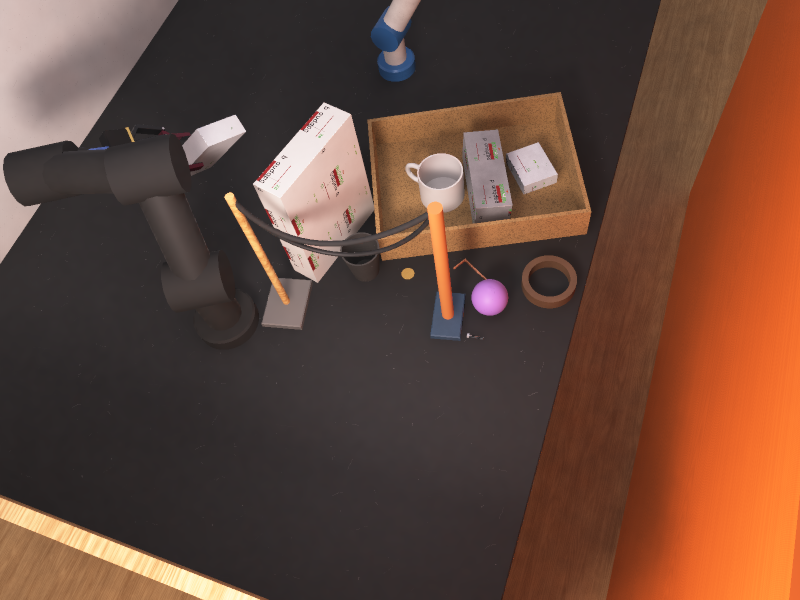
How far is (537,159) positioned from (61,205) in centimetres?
103.2

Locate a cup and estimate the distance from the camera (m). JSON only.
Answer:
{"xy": [366, 269], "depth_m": 1.328}

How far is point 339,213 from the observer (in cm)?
133.9

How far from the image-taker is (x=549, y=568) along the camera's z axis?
1763 mm

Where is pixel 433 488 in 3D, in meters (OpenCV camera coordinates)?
(0.056, 0.313, 1.180)

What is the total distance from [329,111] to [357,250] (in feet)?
0.912

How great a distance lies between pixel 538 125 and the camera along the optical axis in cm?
151.0

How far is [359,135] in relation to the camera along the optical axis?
155.8 cm

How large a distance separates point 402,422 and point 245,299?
38.5 cm

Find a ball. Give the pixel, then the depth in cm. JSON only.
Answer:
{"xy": [489, 297], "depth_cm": 126.4}

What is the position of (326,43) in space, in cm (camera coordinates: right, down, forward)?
(-17.6, -61.6, 170.6)

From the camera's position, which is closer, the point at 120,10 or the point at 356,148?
the point at 356,148

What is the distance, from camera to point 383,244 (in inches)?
53.14

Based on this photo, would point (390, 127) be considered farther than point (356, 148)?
Yes

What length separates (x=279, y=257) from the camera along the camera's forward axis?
143.2cm

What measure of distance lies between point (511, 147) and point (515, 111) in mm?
74

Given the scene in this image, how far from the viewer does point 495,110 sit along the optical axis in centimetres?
147.4

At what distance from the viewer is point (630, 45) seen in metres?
1.591

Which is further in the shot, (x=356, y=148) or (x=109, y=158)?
(x=356, y=148)
